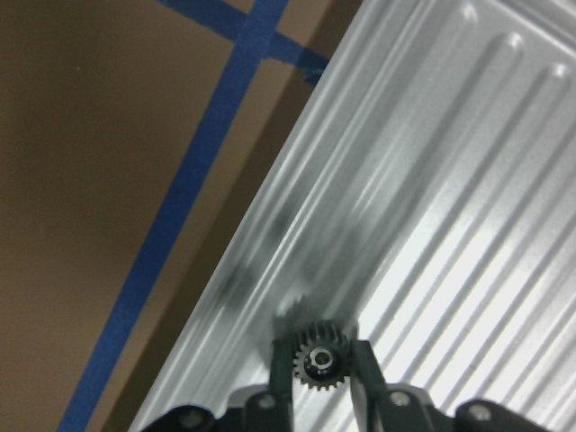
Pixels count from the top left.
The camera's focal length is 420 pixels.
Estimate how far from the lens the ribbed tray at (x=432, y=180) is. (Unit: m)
0.149m

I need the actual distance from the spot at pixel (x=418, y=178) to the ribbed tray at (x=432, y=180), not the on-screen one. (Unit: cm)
0.5cm

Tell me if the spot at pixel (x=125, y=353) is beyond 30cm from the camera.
No

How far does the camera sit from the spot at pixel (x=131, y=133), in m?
0.145m

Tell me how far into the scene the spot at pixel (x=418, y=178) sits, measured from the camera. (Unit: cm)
14.8cm

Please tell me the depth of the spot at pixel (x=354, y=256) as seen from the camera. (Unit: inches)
6.0in

